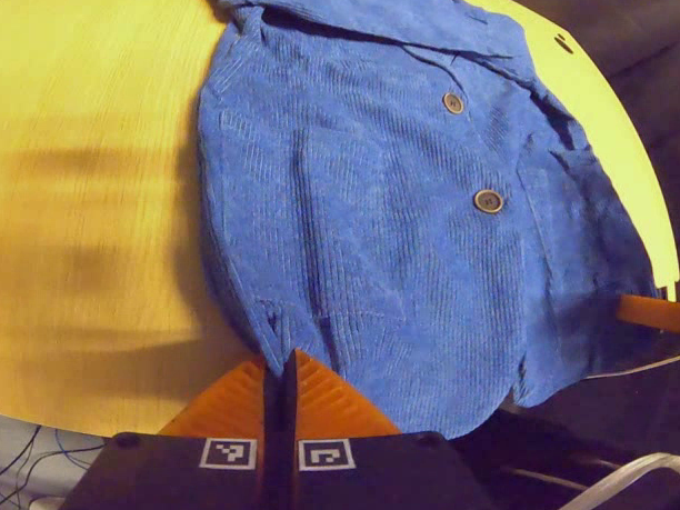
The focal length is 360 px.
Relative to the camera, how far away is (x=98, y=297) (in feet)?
0.526

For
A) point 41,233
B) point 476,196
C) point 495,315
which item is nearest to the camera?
point 41,233

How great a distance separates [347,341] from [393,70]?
0.249 meters

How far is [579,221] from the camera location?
0.876ft

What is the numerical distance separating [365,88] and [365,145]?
2.57 inches

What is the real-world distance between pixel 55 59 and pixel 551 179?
45.5cm

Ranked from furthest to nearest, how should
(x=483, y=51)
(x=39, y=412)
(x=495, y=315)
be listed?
1. (x=483, y=51)
2. (x=495, y=315)
3. (x=39, y=412)

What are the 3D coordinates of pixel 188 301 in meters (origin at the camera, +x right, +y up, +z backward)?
(-0.080, -0.029, -0.176)

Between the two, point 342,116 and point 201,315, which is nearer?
point 201,315

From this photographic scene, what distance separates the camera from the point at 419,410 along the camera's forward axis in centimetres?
18.5

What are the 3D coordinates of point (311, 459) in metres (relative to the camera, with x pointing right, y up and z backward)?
(-0.004, -0.056, -0.073)

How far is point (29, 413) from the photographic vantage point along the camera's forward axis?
0.409 feet

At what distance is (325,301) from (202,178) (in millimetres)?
102

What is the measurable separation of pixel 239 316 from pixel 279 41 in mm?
244

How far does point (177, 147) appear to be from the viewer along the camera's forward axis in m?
0.197

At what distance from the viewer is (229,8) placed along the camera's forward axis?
226mm

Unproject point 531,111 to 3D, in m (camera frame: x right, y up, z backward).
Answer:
(0.212, 0.165, -0.311)

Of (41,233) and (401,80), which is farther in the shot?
(401,80)

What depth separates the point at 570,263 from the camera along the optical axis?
0.255 meters

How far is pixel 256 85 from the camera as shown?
0.744ft

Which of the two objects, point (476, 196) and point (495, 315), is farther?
point (476, 196)

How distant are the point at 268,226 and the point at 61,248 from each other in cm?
12.5

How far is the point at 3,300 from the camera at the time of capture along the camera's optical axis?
137 mm
